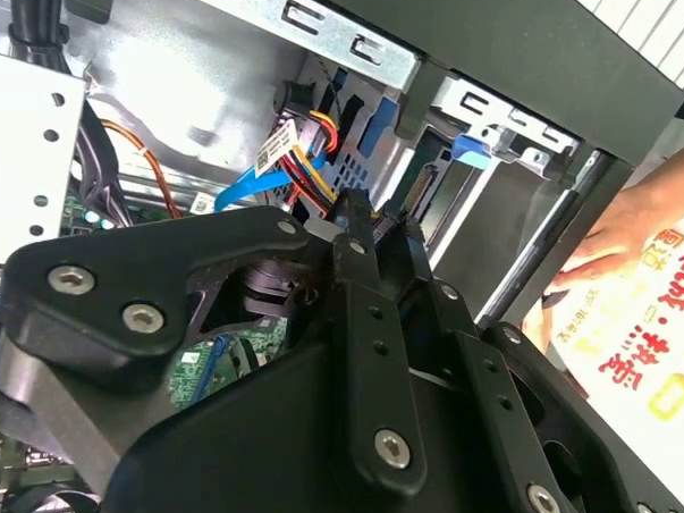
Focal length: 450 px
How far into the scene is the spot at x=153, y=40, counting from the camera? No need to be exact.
About 25 centimeters.
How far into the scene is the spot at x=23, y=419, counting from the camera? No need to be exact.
About 7 centimeters.
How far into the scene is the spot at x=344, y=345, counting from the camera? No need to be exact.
About 8 centimeters.
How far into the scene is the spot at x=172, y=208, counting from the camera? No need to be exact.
About 27 centimeters.
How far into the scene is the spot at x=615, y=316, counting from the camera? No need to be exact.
About 65 centimeters.
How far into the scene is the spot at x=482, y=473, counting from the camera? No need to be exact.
About 7 centimeters.
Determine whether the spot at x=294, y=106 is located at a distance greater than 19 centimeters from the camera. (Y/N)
Y.
